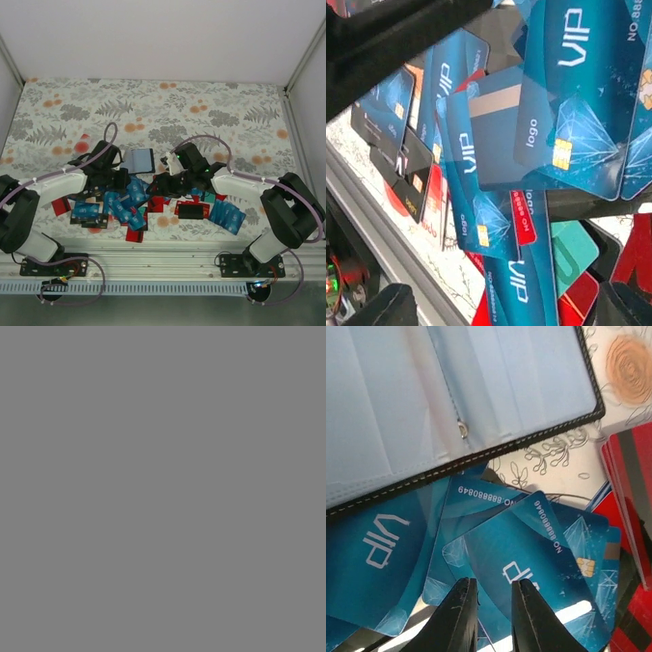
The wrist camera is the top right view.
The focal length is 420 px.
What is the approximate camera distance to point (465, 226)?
0.733ft

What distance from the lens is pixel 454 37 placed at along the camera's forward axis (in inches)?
8.35

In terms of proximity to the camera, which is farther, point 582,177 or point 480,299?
point 480,299

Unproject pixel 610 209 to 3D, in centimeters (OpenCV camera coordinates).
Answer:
(4.6, 1.7, 15.3)

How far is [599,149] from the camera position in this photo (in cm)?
14.6

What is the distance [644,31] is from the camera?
12.8 centimetres

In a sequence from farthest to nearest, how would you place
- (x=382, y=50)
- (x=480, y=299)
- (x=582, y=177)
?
(x=480, y=299)
(x=582, y=177)
(x=382, y=50)

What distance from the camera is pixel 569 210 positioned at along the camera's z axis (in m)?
0.169

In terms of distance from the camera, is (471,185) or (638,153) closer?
(638,153)

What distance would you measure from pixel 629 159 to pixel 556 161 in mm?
34

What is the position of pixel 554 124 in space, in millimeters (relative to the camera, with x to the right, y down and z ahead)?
(26, -15, 163)

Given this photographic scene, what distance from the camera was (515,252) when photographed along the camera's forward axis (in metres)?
0.197

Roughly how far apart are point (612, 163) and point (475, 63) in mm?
91

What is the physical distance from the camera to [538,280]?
189 mm

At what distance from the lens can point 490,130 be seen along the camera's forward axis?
196mm

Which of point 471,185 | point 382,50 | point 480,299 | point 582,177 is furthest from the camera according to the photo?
point 480,299

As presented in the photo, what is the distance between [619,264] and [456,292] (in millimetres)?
132

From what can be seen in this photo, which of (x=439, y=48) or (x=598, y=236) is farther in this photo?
(x=439, y=48)

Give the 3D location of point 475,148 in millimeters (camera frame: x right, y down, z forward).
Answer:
(-6, -8, 208)

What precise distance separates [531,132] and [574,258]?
56 millimetres

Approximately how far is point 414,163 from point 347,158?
0.130 meters

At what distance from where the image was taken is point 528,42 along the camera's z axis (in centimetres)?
16.9

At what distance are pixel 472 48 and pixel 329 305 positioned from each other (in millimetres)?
305
